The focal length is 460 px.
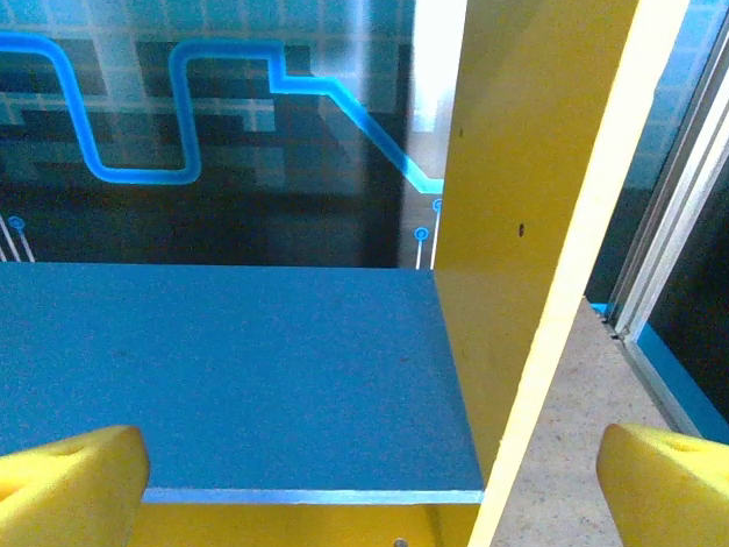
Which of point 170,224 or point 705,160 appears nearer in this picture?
point 705,160

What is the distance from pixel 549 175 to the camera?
0.15 meters

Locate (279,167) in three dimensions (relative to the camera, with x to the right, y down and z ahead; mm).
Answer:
(-97, -121, 519)

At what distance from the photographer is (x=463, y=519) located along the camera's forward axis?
0.868ft

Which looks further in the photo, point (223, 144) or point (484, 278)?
point (223, 144)

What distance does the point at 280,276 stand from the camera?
37.2 cm

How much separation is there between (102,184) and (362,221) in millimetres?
307

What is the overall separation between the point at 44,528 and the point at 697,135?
1.920 feet

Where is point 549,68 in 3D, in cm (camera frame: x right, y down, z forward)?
(6.2, -6.9, 15.2)

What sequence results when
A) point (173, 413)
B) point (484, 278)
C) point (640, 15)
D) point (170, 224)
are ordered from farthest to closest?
point (170, 224)
point (173, 413)
point (484, 278)
point (640, 15)

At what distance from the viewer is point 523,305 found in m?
0.17

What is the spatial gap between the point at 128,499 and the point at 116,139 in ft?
1.68

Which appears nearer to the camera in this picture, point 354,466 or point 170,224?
point 354,466

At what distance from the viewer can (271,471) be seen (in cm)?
22.9

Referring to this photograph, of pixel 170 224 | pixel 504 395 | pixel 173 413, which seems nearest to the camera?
pixel 504 395

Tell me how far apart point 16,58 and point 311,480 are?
0.51 m

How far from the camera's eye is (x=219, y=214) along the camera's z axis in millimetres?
550

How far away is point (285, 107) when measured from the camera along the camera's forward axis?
0.48 metres

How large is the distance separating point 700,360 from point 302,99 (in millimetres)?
510

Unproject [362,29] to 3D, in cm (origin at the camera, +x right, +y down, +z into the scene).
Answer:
(-0.2, -23.7, 44.3)

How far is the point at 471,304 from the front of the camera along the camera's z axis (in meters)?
0.26

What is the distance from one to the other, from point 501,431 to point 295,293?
201mm

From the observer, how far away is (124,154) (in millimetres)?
510
